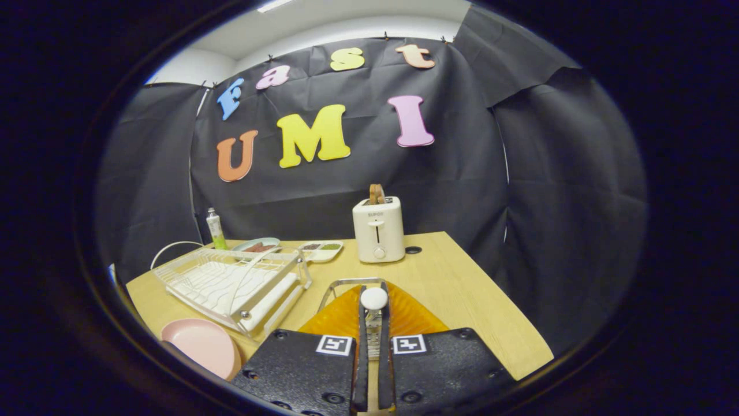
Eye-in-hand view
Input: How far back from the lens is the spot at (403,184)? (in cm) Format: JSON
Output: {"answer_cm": 75.6}
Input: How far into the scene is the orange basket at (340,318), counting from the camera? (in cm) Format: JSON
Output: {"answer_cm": 8.9}
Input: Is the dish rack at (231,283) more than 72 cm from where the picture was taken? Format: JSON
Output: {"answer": false}
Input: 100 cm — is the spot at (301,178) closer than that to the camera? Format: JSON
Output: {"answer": true}
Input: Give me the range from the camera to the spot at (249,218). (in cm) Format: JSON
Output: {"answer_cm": 78.8}
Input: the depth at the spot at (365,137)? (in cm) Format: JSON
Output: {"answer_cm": 72.4}
